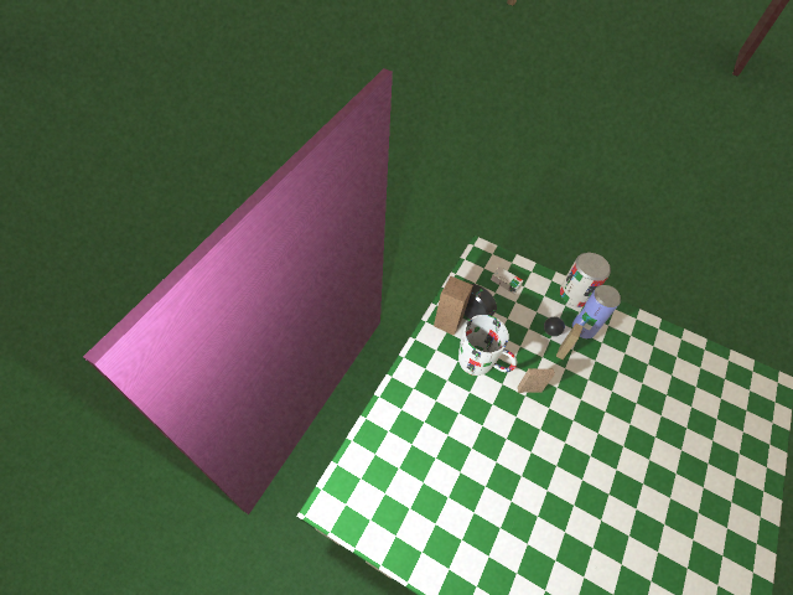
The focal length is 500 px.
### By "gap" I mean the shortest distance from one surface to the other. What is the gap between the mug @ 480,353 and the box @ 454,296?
0.027m.

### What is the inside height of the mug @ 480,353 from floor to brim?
0.107m.

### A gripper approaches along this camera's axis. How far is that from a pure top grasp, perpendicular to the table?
34°.

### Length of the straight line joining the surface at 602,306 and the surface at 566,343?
0.100m.

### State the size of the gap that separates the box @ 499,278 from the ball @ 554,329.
0.095m.

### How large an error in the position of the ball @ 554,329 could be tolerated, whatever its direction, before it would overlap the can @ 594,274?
0.065m.

